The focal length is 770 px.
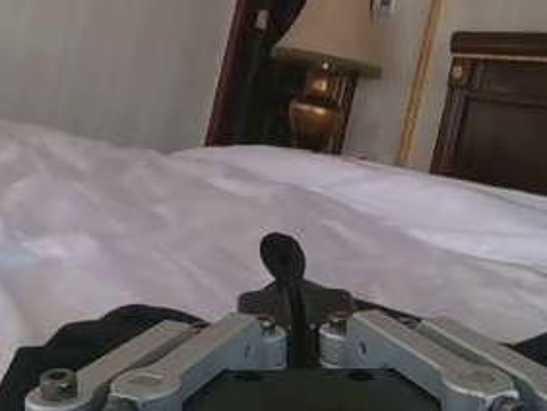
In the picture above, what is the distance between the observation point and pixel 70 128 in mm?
3707

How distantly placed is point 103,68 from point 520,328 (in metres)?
3.290

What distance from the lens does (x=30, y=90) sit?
11.660ft

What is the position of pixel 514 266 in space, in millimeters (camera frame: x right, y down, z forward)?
(338, 83, 1097)

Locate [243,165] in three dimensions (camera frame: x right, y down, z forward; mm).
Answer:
(-70, -94, 1768)

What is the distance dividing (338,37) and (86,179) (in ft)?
6.522

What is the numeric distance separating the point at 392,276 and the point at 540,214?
472 mm

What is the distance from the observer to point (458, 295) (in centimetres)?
78.6

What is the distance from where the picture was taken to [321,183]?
1536 mm

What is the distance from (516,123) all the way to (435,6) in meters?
0.637

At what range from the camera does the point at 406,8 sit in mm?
2894

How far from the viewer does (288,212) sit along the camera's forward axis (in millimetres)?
1024

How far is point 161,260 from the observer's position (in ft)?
1.750

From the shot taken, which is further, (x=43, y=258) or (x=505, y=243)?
(x=505, y=243)

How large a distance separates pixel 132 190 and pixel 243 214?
0.137 meters

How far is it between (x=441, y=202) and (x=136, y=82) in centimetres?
278.4

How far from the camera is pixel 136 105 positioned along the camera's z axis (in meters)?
3.857

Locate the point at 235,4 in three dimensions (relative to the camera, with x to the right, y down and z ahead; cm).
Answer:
(-20.2, -107.0, 399.4)

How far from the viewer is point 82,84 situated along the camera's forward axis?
12.094 feet
